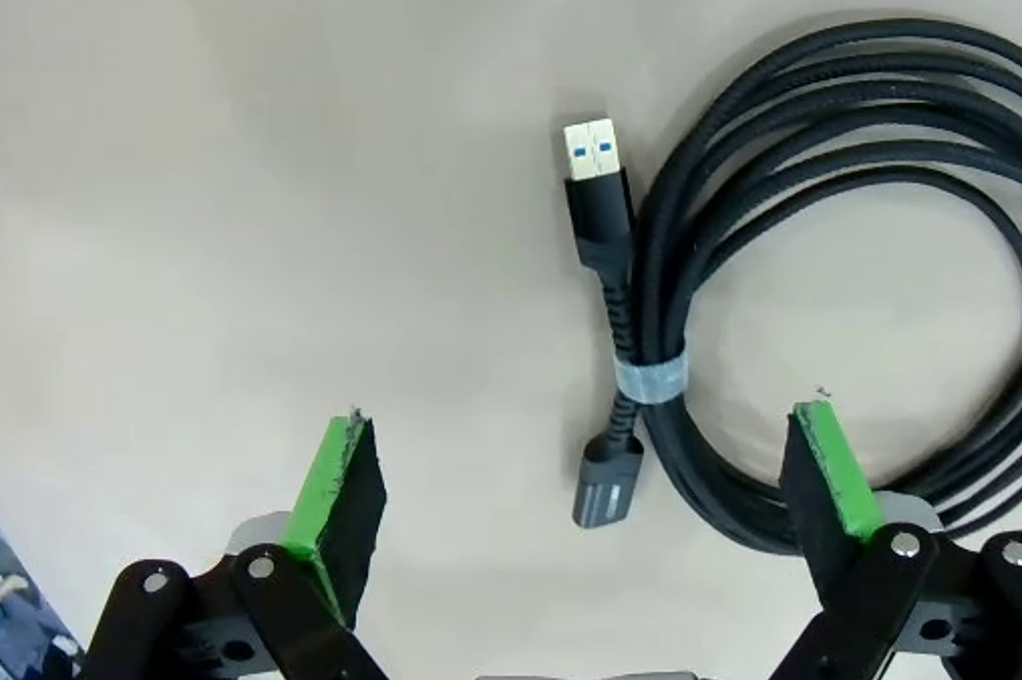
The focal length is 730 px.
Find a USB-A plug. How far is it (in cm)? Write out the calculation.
Location: (590, 161)
Edges: (583, 122), (616, 282)
Apparent size = √((616 - 583)² + (282 - 122)²) = 163 px
True size ≈ 3.8 cm
Distance from the camera = focal length · true size / apparent size = 730 · 3.8 / 163 = 17.0 cm
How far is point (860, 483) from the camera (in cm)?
11.0
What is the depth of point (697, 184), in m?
0.165
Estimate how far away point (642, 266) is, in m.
0.170
